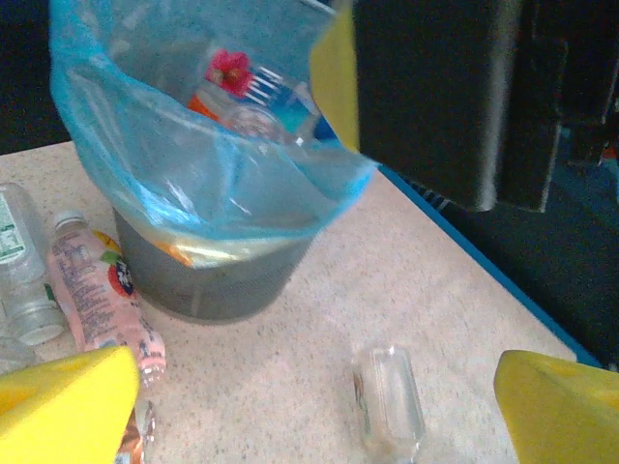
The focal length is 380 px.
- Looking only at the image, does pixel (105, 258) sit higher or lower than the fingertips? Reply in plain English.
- In the image, pixel (105, 258) appears higher than the fingertips.
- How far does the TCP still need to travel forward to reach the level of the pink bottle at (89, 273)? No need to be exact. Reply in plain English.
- The forward offset of the pink bottle at (89, 273) from the gripper's fingertips along the gripper's pointing direction is 230 millimetres.
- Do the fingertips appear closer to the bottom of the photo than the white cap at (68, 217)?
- Yes.
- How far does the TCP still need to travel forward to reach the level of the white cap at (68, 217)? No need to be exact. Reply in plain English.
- The forward offset of the white cap at (68, 217) from the gripper's fingertips along the gripper's pointing direction is 294 millimetres.
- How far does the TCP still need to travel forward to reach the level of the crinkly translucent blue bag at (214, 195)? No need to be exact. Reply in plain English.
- The forward offset of the crinkly translucent blue bag at (214, 195) from the gripper's fingertips along the gripper's pointing direction is 143 millimetres.
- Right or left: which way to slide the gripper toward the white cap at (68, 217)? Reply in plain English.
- With the gripper as reference, the white cap at (68, 217) sits to the left.
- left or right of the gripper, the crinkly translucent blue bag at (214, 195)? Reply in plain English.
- Relative to my fingers, the crinkly translucent blue bag at (214, 195) is on my left.
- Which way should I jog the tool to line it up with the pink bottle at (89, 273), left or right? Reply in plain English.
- The lateral correction needed for the pink bottle at (89, 273) is to the left.
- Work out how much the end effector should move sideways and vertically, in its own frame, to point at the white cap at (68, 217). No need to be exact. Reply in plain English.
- The sideways and vertical offset from the gripper's axis to the white cap at (68, 217) is 267 millimetres left and 96 millimetres down.
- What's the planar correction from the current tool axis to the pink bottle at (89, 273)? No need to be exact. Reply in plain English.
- Aligning the claw with the pink bottle at (89, 273) in the end effector's frame takes 217 millimetres left and 126 millimetres down.
